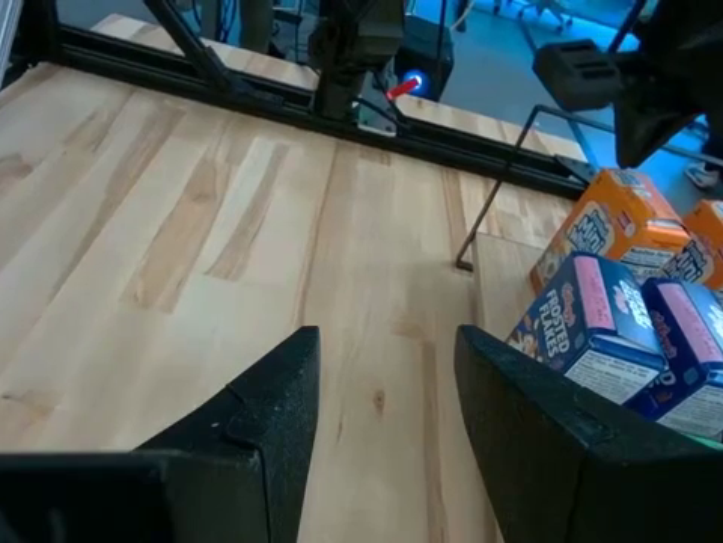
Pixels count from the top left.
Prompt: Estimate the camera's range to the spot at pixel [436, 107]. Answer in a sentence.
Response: The distance between the lens and the spot at pixel [436, 107] is 758 mm.

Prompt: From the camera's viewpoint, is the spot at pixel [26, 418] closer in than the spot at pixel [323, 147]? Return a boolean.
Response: True

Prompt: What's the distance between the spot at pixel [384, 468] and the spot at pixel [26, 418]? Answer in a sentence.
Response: A string stretched from the spot at pixel [384, 468] to the spot at pixel [26, 418] would measure 233 mm.

